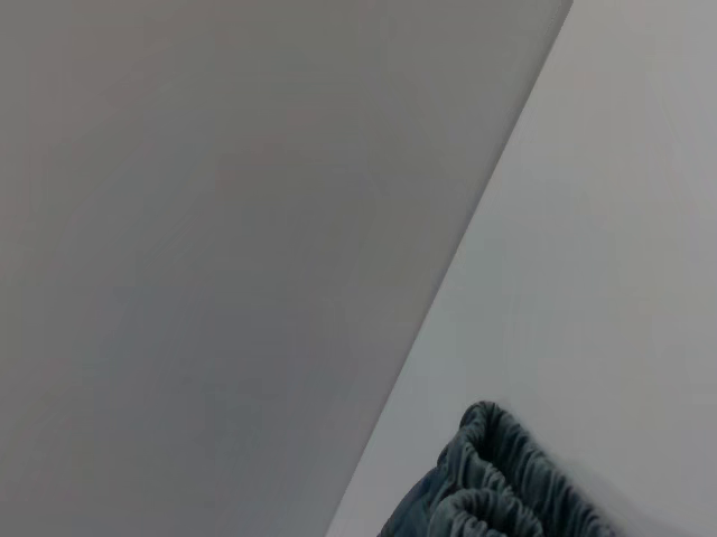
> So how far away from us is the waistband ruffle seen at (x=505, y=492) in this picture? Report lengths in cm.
Approximately 27.0 cm.
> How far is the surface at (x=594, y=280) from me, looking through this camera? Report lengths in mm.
Approximately 293 mm.
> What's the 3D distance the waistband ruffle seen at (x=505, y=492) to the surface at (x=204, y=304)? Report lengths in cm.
Approximately 19.4 cm.
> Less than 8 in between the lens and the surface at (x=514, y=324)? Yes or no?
No.
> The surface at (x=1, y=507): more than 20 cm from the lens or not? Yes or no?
Yes.
